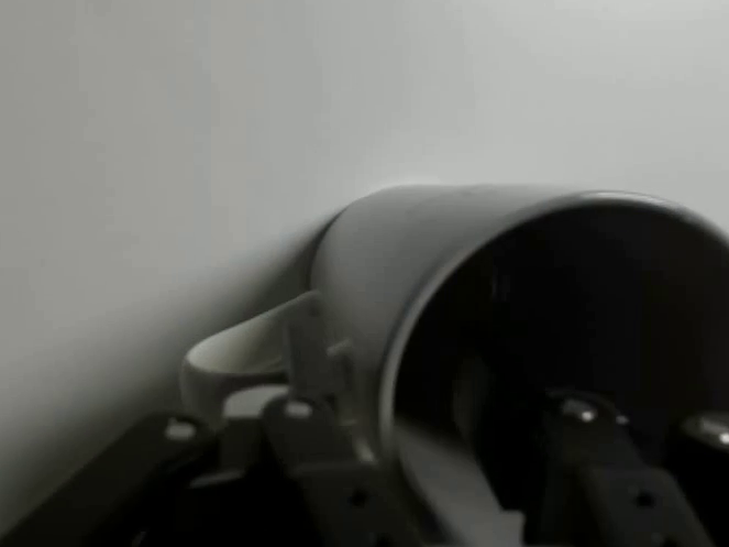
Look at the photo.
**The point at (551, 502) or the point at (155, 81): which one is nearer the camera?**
the point at (551, 502)

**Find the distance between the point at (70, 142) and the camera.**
24.1cm

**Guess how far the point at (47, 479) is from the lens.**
25.9cm

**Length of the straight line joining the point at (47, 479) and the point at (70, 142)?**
11.3cm

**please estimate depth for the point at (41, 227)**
24.3cm

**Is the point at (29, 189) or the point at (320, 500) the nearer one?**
the point at (320, 500)

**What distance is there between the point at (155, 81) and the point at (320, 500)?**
18.0cm

